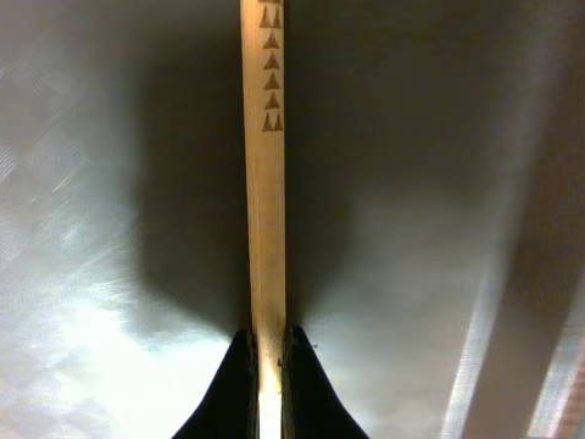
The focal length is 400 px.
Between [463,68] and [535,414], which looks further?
[535,414]

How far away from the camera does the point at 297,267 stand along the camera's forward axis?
0.097 metres

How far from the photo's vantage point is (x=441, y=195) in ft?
0.312

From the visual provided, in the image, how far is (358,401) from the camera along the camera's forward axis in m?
0.112

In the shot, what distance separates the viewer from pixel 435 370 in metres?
0.111

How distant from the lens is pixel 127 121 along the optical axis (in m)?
0.081

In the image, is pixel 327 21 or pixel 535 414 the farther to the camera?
pixel 535 414

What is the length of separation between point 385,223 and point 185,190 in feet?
0.155

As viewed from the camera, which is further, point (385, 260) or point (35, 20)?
point (385, 260)

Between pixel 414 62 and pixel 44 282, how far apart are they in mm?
98

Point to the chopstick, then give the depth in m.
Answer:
(266, 171), 0.085 m

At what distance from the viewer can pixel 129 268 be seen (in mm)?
92

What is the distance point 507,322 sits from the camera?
108 mm

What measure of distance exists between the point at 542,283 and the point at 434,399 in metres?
0.043

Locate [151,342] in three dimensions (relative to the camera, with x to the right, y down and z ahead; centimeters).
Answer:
(-3.6, 3.1, 9.9)

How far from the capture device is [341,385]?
0.110 meters

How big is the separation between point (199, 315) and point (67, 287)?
0.032m

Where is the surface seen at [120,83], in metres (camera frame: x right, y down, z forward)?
(-0.036, -0.028, 0.079)
